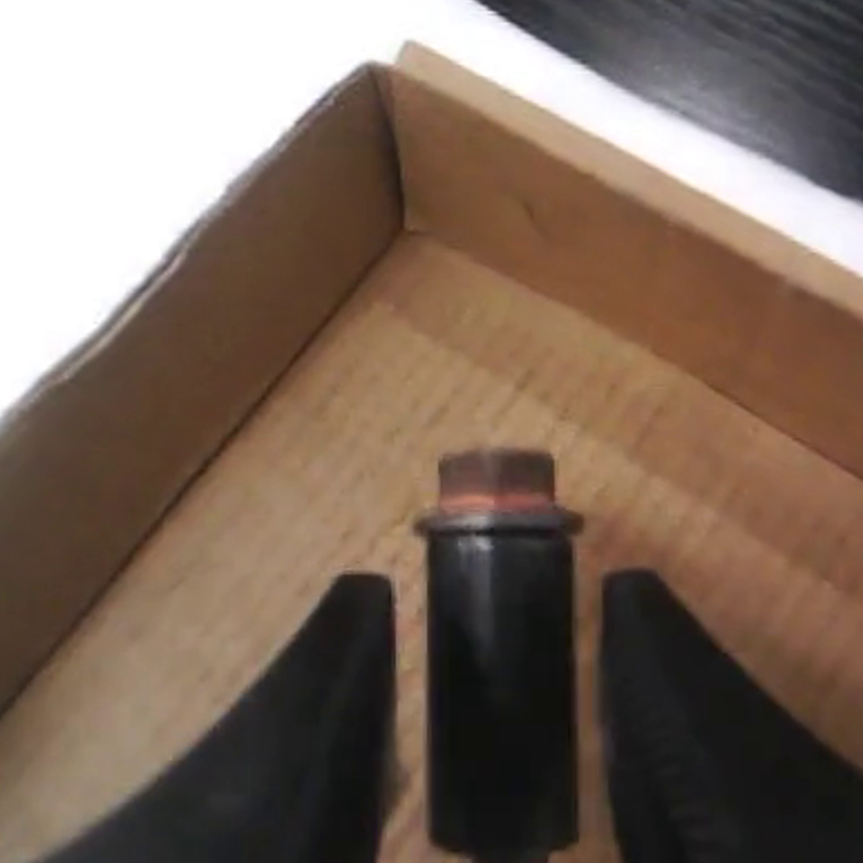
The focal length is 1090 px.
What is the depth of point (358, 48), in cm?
20.8
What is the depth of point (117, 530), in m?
0.169
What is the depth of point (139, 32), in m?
0.215
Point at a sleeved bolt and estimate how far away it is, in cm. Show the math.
Location: (501, 694)
Edges: (428, 693), (575, 693)
Apparent size = 575 − 428 = 147 px
True size ≈ 1.5 cm
Depth = focal length × true size ÷ apparent size = 1090 × 1.5 ÷ 147 = 11.1 cm
